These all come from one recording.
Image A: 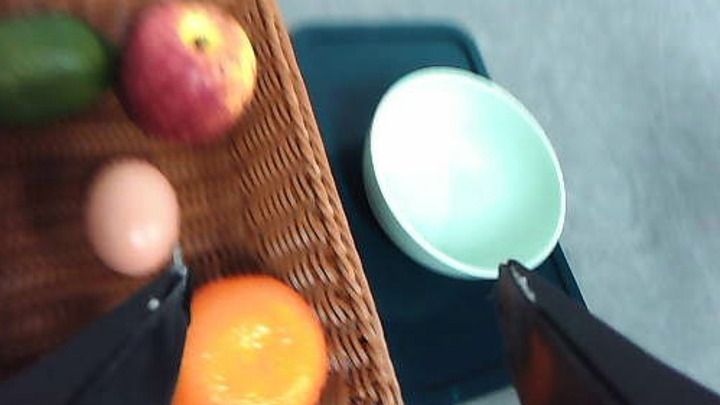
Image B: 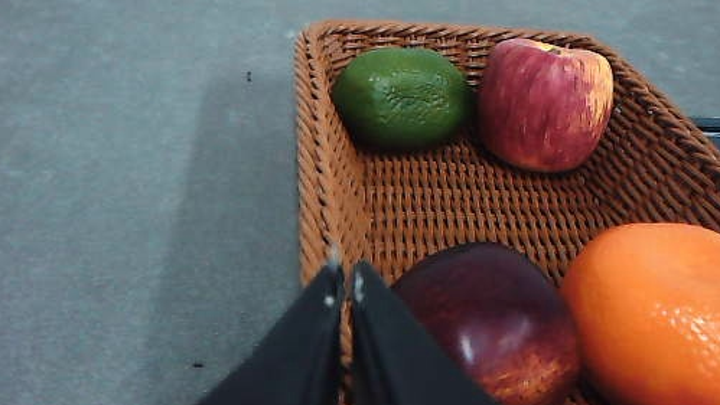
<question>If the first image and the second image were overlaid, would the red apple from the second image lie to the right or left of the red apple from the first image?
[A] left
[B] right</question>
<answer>[B]</answer>
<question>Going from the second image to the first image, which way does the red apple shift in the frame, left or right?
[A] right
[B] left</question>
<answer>[B]</answer>
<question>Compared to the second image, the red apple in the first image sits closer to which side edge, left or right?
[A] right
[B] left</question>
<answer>[B]</answer>
